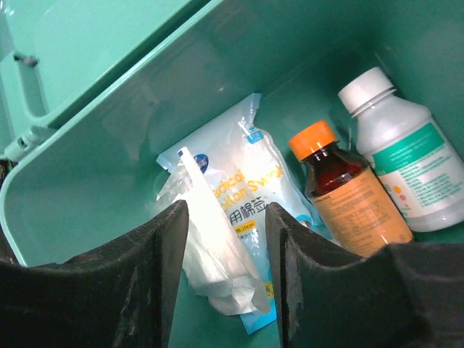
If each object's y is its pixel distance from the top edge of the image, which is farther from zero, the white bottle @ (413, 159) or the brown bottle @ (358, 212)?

The brown bottle.

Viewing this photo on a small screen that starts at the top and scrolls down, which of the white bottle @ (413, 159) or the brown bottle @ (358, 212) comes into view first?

The white bottle.

